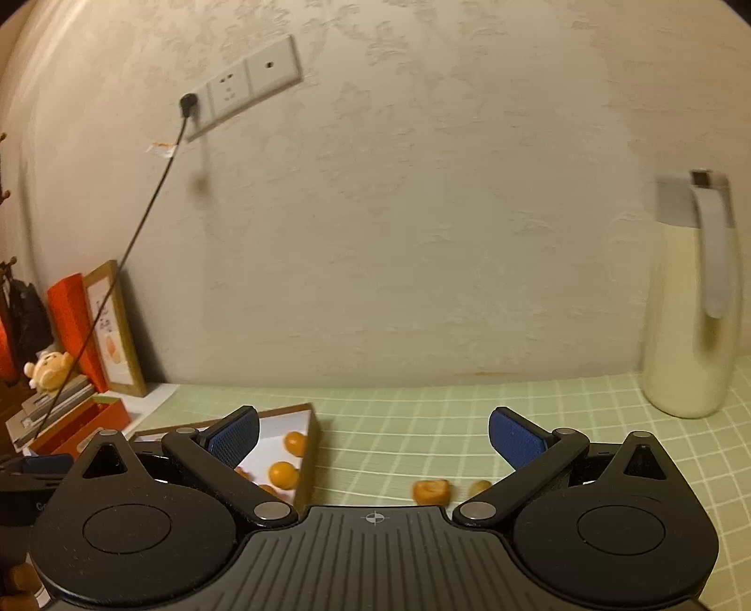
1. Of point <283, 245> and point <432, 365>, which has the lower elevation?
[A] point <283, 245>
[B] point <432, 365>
B
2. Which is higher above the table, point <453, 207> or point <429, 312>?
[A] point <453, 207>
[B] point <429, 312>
A
